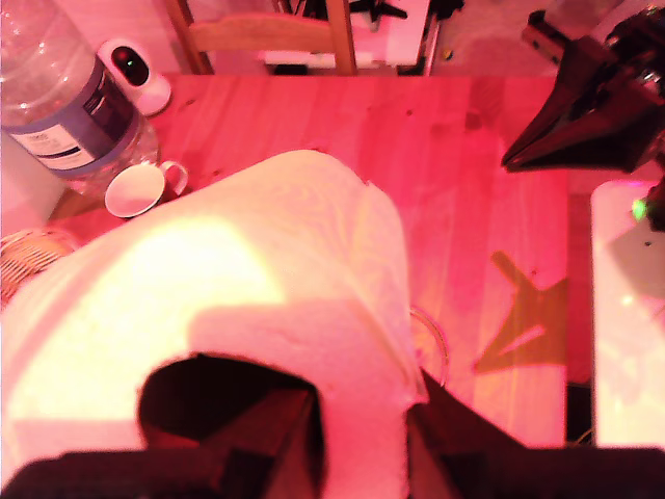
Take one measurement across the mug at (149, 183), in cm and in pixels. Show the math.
Actual size ≈ 11.4 cm
Opposite edges: (105, 204), (184, 167)
Size in the image = √((184 - 105)² + (204 - 167)²) = 87 px
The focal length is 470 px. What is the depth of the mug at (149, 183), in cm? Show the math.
Distance from the camera = focal length × actual size / size in the image = 470 × 11.4 / 87 = 61.6 cm
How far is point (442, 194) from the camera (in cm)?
61.3
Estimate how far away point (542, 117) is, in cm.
28.7
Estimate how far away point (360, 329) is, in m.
0.096
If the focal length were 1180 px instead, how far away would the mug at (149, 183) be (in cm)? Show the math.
Distance from the camera = focal length × actual size / size in the image = 1180 × 11.4 / 87 = 154.6 cm
